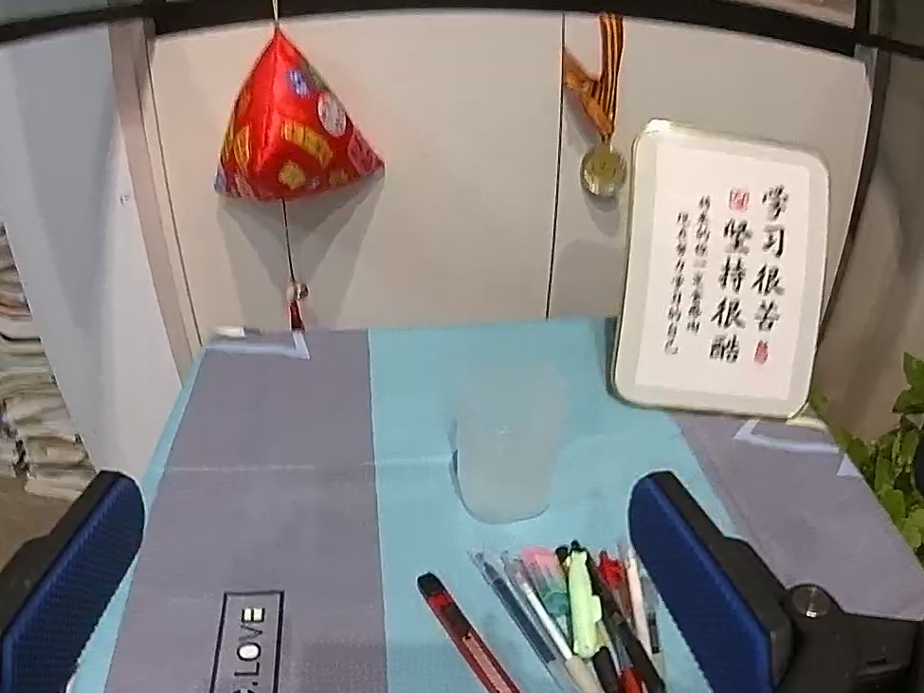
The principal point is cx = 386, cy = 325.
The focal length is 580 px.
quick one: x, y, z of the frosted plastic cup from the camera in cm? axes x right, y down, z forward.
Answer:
(6.7, 6.5, 33.1)
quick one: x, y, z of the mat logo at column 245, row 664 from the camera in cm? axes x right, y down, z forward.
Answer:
(-8.5, 20.4, 28.2)
